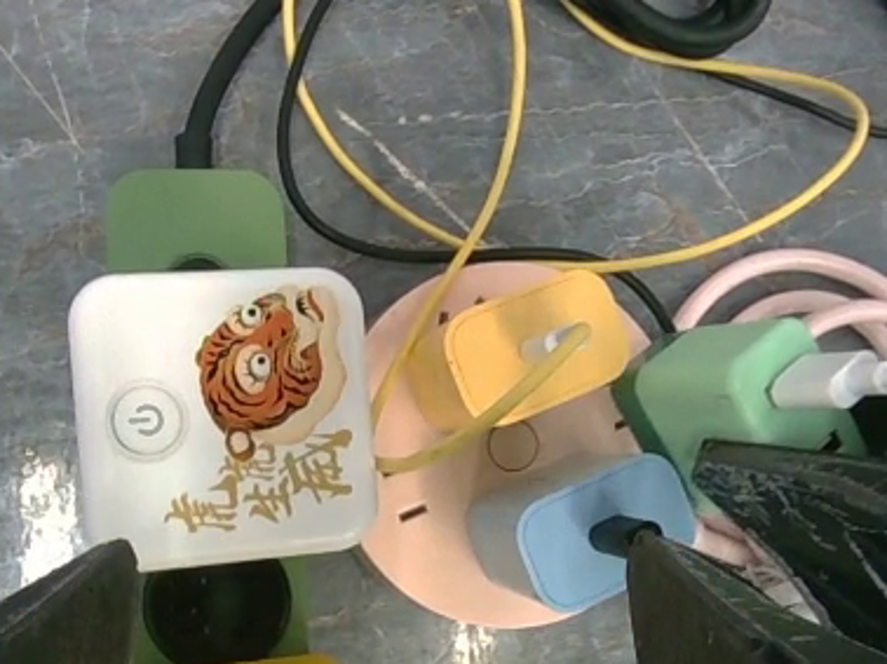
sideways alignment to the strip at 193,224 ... left: 49 mm
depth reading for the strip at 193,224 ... 235 mm
